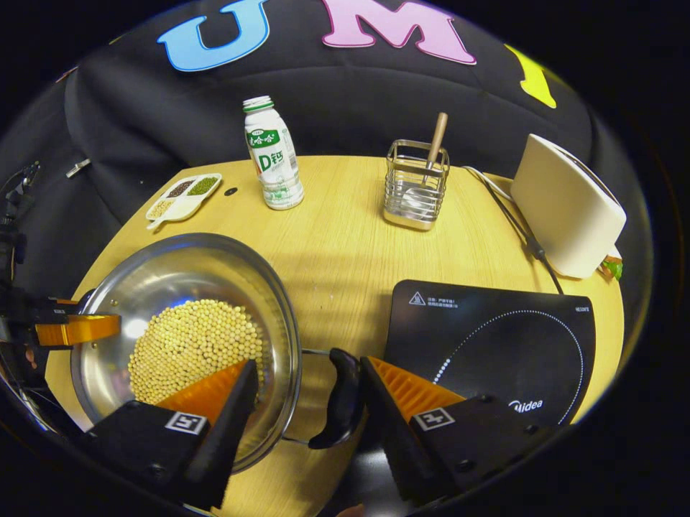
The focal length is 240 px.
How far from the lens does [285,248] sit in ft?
0.98

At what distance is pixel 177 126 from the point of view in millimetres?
415

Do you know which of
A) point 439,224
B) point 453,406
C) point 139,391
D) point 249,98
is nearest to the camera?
point 453,406

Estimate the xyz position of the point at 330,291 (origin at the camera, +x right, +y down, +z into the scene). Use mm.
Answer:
(-15, 42, 252)

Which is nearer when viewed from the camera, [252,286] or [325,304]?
[252,286]

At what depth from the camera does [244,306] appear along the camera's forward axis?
0.20 m

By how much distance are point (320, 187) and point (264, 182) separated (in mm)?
120

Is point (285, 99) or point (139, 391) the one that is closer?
point (139, 391)

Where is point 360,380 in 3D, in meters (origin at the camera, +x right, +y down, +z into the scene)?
(0.013, 0.088, 0.129)

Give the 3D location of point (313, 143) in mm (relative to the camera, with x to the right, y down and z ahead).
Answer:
(-74, -358, 557)

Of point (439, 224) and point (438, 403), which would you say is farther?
point (439, 224)

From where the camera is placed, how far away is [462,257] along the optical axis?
278 mm

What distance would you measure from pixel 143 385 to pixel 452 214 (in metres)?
0.49

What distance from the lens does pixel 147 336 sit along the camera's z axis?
17.4 cm

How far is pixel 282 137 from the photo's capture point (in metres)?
0.27

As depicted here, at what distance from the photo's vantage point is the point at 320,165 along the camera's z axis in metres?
0.47

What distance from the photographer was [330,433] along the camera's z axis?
0.323ft

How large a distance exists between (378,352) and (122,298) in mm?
289

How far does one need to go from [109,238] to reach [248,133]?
91.2 cm

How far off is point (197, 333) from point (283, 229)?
204 mm

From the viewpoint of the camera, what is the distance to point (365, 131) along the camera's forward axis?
519 mm

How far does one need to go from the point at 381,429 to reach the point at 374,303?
6.40 inches

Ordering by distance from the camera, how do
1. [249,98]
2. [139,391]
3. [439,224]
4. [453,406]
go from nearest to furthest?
[453,406]
[139,391]
[439,224]
[249,98]
